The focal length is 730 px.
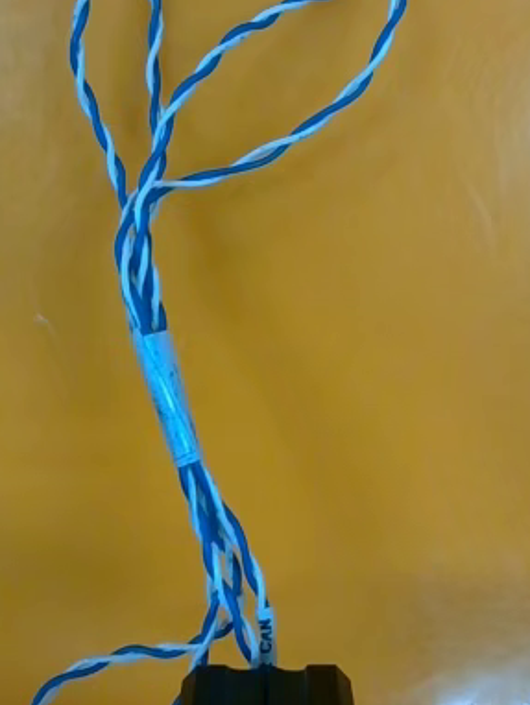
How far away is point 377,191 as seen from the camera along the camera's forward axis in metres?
0.132

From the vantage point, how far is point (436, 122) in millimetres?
130

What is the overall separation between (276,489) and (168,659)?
0.043 m

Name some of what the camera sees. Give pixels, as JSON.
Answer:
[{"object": "tiny white tag", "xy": [266, 641]}]

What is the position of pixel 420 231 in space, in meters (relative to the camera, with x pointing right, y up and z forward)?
(0.029, 0.022, 0.134)

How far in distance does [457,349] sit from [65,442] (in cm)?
7.7

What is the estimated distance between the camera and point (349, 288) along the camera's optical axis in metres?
0.135

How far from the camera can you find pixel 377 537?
0.480 ft

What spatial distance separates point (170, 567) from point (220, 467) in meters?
0.023

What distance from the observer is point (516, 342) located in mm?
138

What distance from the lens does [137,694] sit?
0.152m

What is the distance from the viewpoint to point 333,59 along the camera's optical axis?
0.416 ft

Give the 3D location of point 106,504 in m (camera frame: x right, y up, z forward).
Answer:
(-0.031, -0.030, 0.143)

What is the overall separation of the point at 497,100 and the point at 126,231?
70 mm

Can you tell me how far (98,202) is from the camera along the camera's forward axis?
0.131m
